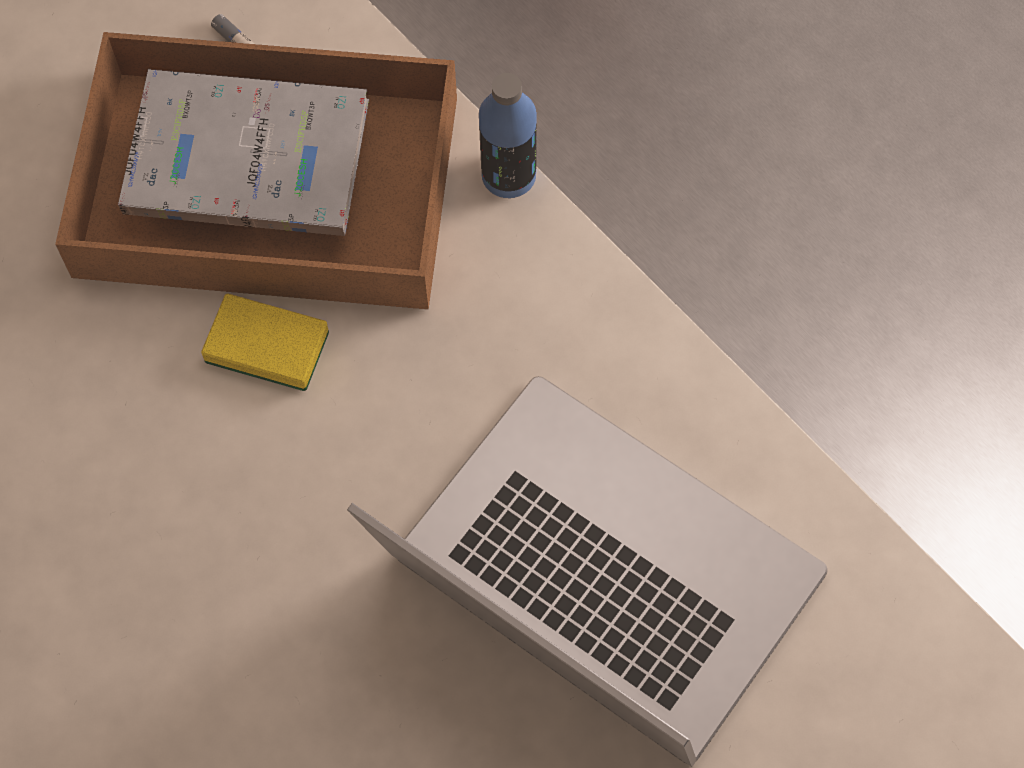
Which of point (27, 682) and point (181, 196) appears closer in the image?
point (27, 682)

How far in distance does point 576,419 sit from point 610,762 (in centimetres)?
34.8

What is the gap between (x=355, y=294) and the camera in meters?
1.993

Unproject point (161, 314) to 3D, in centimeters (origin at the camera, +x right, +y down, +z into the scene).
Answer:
(-36.7, -7.3, 200.9)

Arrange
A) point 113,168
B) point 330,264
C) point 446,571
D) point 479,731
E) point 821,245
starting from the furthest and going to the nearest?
point 821,245 → point 113,168 → point 330,264 → point 479,731 → point 446,571

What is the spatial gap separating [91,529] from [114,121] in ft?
1.551

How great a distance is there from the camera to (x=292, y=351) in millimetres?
1963

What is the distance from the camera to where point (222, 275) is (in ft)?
6.511

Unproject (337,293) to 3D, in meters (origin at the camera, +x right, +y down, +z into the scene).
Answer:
(-0.181, -0.094, 1.995)

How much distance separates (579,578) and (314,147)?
531 mm

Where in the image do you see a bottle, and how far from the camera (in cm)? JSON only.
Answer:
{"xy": [507, 138], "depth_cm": 195.0}

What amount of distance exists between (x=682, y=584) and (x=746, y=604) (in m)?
0.065

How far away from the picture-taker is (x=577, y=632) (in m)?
1.849

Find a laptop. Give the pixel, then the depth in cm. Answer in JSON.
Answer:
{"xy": [610, 567], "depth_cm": 187.6}

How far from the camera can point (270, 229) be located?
204.5 cm

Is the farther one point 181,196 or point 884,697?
point 181,196

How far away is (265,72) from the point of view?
2093 mm

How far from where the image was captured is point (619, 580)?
1.871 metres

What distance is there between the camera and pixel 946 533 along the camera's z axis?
2.903 meters
